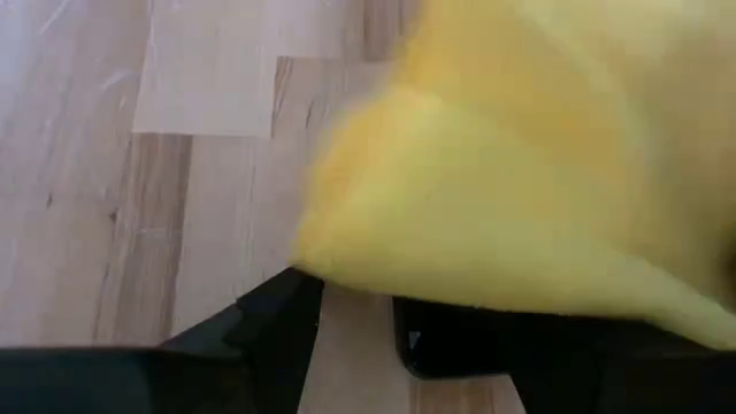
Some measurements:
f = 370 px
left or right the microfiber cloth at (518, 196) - right
